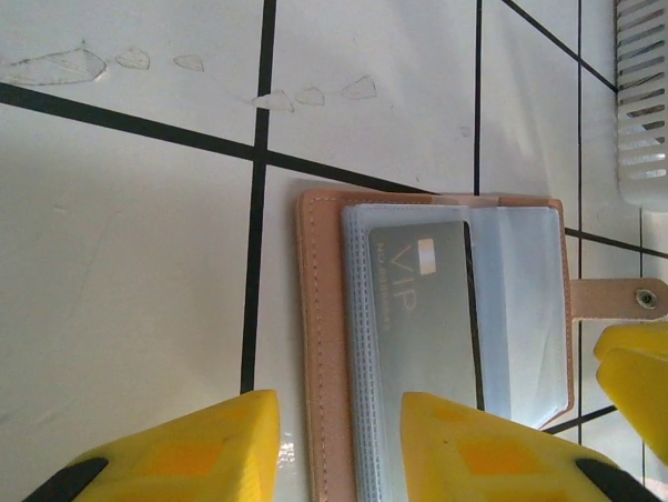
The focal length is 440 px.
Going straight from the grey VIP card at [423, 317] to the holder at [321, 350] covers 3.6 cm.
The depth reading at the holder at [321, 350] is 12.1 cm.
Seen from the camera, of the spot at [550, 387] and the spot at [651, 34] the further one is the spot at [651, 34].
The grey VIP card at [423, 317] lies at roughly 13.7 cm from the camera.
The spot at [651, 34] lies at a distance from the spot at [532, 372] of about 22.5 cm.
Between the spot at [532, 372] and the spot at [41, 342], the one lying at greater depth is the spot at [532, 372].
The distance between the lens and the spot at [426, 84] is 16.1 cm.
